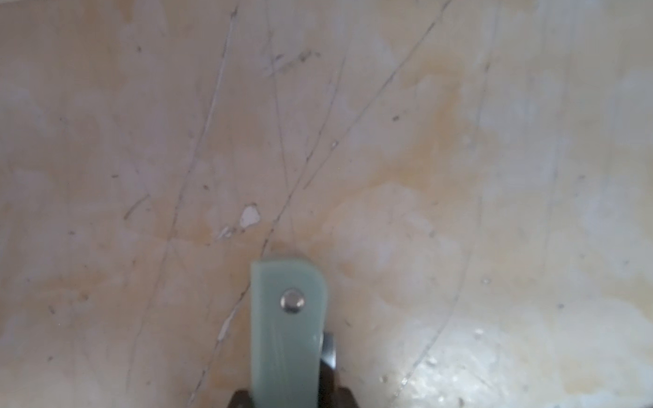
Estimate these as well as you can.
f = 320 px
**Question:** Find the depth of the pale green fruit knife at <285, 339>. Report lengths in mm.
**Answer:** around 84 mm

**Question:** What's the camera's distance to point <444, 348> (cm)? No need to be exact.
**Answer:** around 10 cm

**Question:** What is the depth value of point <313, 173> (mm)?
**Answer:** around 96 mm

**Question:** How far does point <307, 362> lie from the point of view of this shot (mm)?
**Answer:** around 84 mm

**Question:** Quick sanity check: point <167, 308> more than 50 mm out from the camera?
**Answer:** yes

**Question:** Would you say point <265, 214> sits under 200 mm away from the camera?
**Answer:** yes

